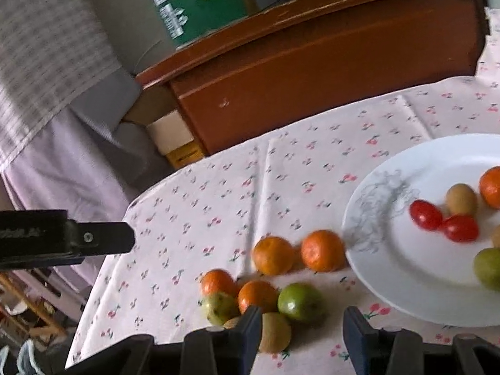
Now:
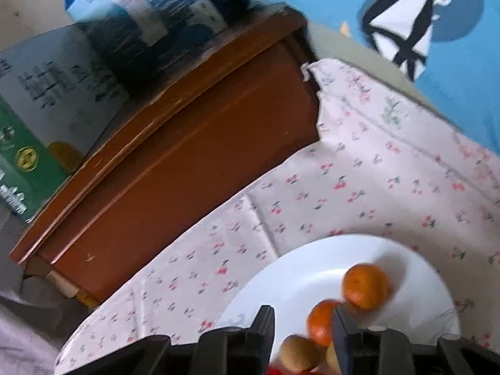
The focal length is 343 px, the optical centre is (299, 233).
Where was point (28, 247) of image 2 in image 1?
[164, 72]
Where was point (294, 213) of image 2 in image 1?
[449, 117]
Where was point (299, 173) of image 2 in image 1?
[454, 92]
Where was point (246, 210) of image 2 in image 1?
[400, 105]
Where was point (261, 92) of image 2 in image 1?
[442, 16]
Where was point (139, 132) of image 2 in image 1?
[332, 2]
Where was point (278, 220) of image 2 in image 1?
[433, 118]
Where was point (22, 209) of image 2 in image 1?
[178, 33]
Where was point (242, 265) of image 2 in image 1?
[394, 141]
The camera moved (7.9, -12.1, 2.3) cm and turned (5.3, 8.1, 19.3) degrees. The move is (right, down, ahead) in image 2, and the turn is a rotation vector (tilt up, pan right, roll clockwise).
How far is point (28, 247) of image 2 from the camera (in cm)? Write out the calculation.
In image 1: (164, 72)
Lens distortion: too large to triangulate
Depth ≈ 35.9 cm
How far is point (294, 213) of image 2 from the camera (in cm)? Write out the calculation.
In image 1: (449, 117)
Lens distortion: too large to triangulate
Depth ≈ 35.8 cm
